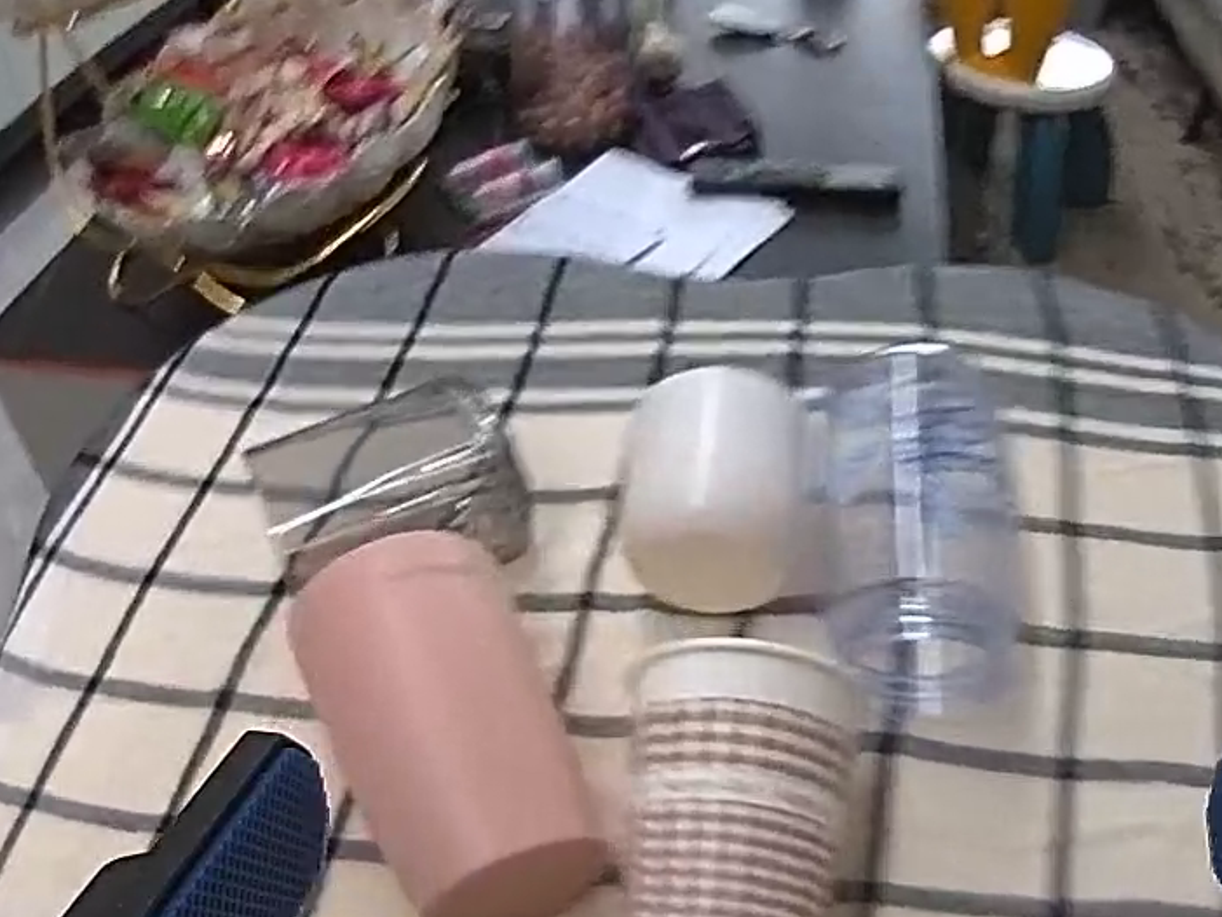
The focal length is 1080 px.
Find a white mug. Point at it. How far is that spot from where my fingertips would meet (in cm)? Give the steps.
Where the fingertips would meet: at (774, 732), depth ≈ 12.9 cm
White mug: at (715, 485), depth ≈ 35.1 cm
Forward = object depth - fingertip depth = 35.1 - 12.9 = 22.2 cm
Right of the fingertips ≈ -1.7 cm
Down from the fingertips ≈ -2.1 cm
Total distance = √(forward² + right² + down²) = √(22.2² + (-1.7)² + (-2.1)²) = 22.4 cm
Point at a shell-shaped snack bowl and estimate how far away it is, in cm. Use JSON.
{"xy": [279, 128], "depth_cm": 64.9}
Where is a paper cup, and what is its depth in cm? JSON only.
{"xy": [733, 825], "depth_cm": 26.0}
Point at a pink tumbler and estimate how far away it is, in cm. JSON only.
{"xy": [445, 738], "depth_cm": 27.5}
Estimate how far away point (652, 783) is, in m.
0.273
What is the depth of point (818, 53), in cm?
97.9
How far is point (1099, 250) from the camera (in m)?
1.462
